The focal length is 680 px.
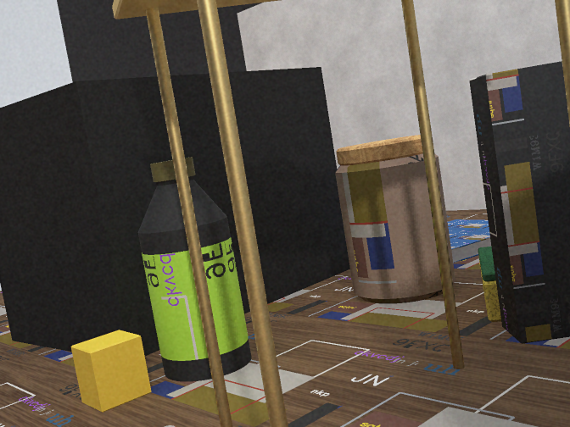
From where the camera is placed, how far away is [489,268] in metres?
0.49

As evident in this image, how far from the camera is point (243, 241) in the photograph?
23.7 centimetres

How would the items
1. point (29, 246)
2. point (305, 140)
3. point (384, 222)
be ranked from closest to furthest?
point (384, 222), point (29, 246), point (305, 140)

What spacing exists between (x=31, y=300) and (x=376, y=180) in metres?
0.33

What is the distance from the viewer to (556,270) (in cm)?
42.7

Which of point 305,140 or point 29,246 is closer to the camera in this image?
point 29,246

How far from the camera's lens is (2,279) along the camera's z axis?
644 mm

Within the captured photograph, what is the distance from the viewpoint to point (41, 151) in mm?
550

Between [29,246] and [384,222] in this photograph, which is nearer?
[384,222]

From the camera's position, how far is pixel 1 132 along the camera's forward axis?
590 millimetres

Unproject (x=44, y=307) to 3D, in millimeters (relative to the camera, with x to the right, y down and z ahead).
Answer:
(-216, 84, 598)

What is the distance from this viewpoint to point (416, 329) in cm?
49.4

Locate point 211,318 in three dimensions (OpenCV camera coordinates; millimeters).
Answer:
(-39, 56, 359)

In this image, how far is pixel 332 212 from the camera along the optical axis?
2.368ft

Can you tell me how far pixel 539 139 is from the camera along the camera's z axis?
41.8 centimetres

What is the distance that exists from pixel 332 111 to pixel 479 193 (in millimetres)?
307

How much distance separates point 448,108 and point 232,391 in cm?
70.9

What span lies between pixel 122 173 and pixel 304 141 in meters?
0.23

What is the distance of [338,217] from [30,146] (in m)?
0.33

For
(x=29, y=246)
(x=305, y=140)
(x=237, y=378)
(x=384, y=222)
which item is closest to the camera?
(x=237, y=378)

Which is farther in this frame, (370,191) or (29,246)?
(29,246)

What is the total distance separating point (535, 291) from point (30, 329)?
447 mm

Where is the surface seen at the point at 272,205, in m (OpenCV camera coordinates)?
(-0.012, -0.008, 0.653)
